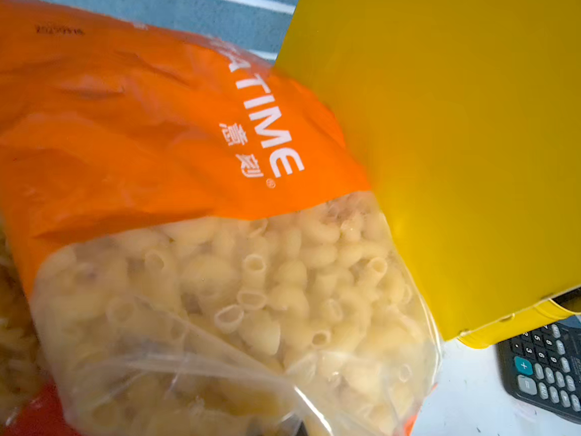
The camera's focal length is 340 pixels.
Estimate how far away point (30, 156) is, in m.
0.110
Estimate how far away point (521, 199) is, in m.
0.120
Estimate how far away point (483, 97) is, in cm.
12.7
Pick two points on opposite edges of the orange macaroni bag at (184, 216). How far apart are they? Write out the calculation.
True size ≈ 14.0 cm
Endpoints: (21, 277), (349, 155)
Size in the image = √((349 − 21)² + (277 − 155)²) = 350 px
